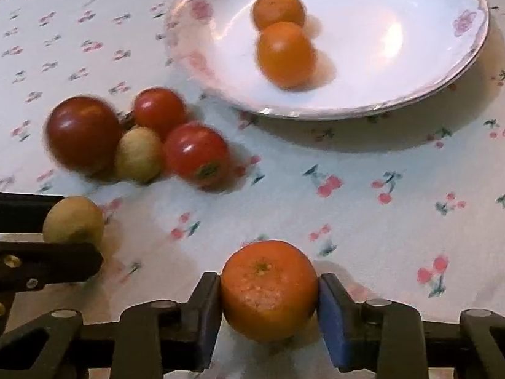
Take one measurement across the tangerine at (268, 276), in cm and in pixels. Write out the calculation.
Actual size ≈ 3.1 cm
Edge pixels: (266, 241), (274, 342)
Apparent size = √((274 − 266)² + (342 − 241)²) = 101 px
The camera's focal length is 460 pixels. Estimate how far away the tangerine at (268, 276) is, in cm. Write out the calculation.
Distance from the camera = focal length × actual size ÷ apparent size = 460 × 3.1 ÷ 101 = 14.1 cm
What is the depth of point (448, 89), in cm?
23.0
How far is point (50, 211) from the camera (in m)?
0.19
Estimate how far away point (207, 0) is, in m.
0.27
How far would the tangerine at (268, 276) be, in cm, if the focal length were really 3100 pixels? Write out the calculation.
Distance from the camera = focal length × actual size ÷ apparent size = 3100 × 3.1 ÷ 101 = 95.1 cm
